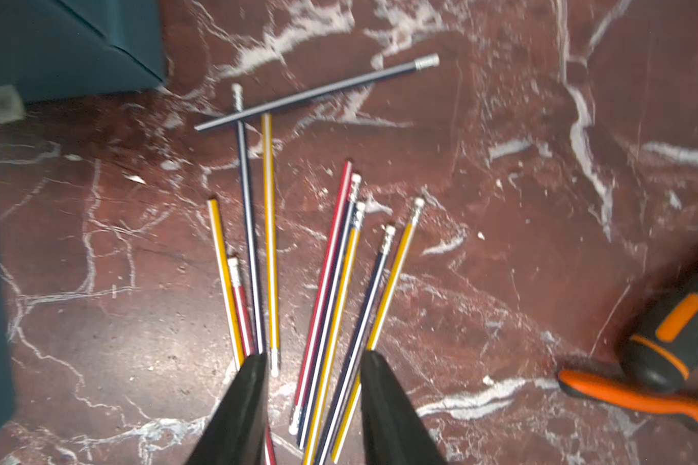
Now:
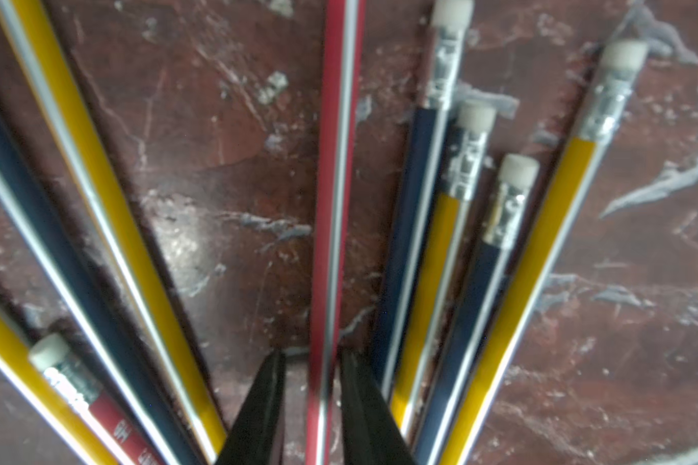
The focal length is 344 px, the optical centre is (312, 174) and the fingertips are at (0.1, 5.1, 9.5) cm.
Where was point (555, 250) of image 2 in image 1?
[401, 263]
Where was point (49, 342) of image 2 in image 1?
[234, 258]
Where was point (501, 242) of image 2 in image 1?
[383, 251]
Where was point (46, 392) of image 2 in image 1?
[227, 277]
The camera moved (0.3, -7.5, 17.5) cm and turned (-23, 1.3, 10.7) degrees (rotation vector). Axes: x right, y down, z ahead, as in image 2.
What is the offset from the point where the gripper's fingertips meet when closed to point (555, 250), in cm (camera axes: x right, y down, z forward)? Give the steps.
Same point in image 1: (401, 263)
Lens distortion: small
Corrected for the turn = (401, 263) rotated by (23, -1.3, -10.7) degrees = (393, 106)
Shift in x = 393 - 555 = -162 px
Pixels from centre = 393 - 312 = 81 px
Depth = (focal length * move right - pixels from centre * move ahead) / shift = (344 * 0.3 - 81 * 17.5) / (-162) = (103.2 - 1417.5) / (-162) = -1314.3 / (-162) = 8.1 cm
Right of the camera = (x - centre x) * depth / focal length = (555 - 312) * 8.1 / 344 = 5.7 cm
Down from the camera = (y - centre y) * depth / focal length = (250 - 174) * 8.1 / 344 = 1.8 cm
From the fingertips = (right, down, depth) - fingertips = (5.7, 1.8, 8.1) - (0.1, 5.1, 9.5) = (5.6, -3.3, -1.4) cm
Would the fingertips close on that exact spot? no
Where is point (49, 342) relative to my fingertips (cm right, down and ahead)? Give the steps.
Same point in image 1: (234, 258)
Lens distortion: small
Corrected for the turn = (234, 258) rotated by (23, -1.3, -10.7) degrees = (231, 132)
Shift in y = 132 - 342 = -210 px
Pixels from centre = 132 - 174 = -42 px
Depth = (focal length * move down - pixels from centre * move ahead) / shift = (344 * (-7.5) - (-42) * 17.5) / (-210) = (-2580 - (-735)) / (-210) = -1845 / (-210) = 8.8 cm
Right of the camera ~ -6.7 cm
Down from the camera ~ 4.0 cm
From the fingertips = (right, down, depth) - fingertips = (-6.7, 4.0, 8.8) - (0.1, 5.1, 9.5) = (-6.8, -1.1, -0.7) cm
Would the fingertips close on that exact spot? no
